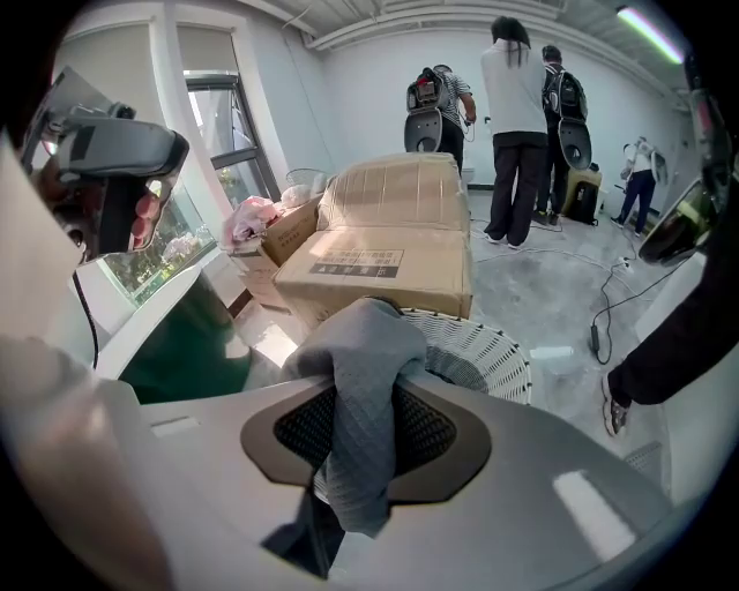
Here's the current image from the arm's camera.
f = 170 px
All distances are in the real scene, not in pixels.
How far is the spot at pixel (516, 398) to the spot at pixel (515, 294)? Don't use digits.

Seventy-eight centimetres

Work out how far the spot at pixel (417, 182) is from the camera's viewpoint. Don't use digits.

Fifty-six centimetres

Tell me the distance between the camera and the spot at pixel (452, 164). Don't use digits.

Fifty-one centimetres

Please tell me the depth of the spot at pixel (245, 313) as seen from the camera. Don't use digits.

One hundred thirteen centimetres

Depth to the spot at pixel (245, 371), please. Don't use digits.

Seventy-four centimetres

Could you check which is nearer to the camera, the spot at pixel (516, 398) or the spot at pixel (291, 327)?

The spot at pixel (516, 398)

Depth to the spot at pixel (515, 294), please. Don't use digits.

Seventy-nine centimetres

